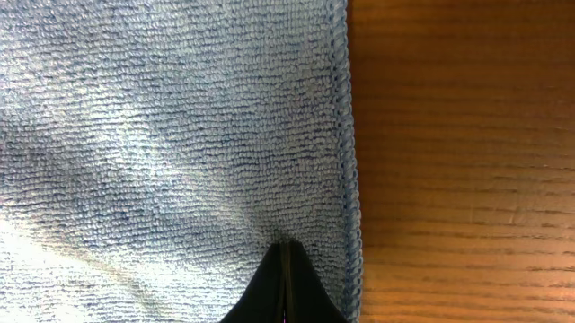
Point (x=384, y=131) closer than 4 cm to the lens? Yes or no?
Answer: No.
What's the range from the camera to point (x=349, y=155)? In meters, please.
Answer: 0.083 m.
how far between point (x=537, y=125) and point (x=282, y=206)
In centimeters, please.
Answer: 7.5 cm.
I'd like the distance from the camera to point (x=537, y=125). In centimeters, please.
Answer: 7.9 cm.
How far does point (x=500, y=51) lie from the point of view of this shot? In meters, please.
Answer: 0.074 m.
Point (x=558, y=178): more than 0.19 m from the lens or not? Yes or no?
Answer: No.
